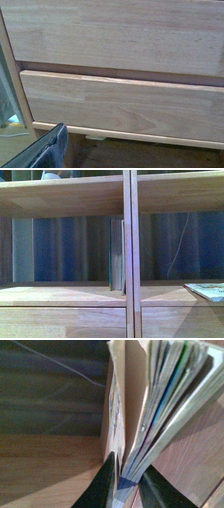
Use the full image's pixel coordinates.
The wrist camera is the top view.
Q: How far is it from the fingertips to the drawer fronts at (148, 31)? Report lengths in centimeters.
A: 28.6
